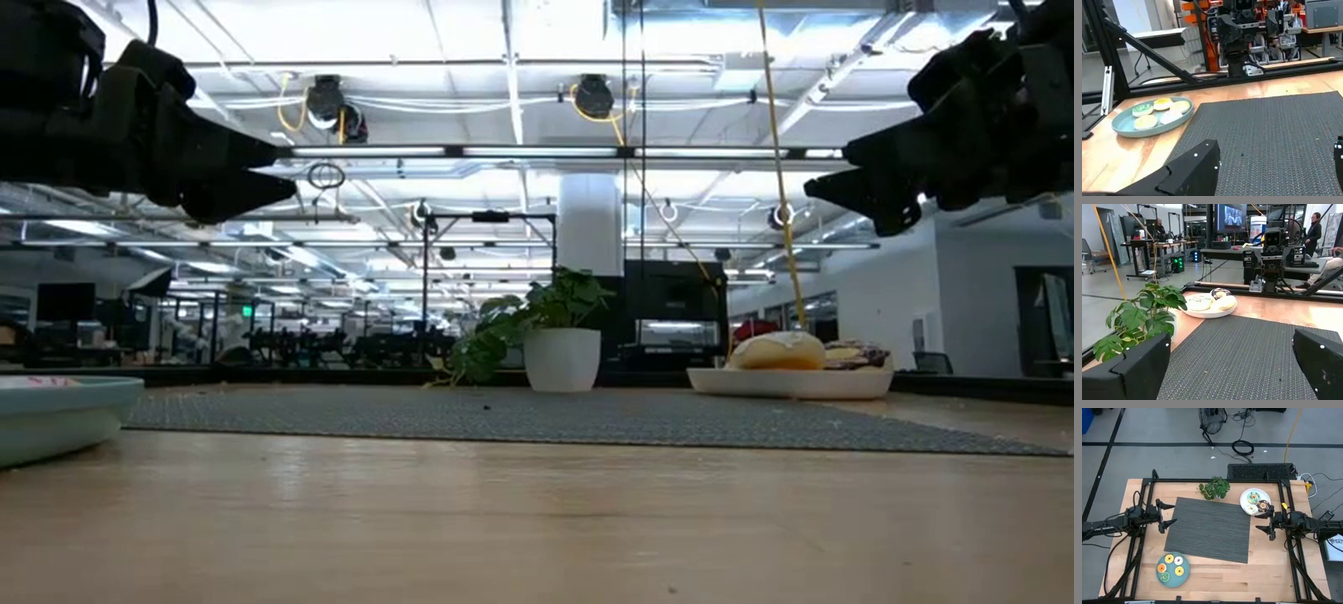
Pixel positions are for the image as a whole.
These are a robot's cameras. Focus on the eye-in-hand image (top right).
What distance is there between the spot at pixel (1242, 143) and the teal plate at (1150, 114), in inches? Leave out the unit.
11.1
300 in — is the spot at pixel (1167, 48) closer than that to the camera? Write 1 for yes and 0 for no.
1
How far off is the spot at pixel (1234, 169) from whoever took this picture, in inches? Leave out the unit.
14.1
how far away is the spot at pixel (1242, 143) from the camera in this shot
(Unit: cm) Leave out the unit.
41.9
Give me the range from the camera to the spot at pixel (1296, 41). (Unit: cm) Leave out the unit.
218.9
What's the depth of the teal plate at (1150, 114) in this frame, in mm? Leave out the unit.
610
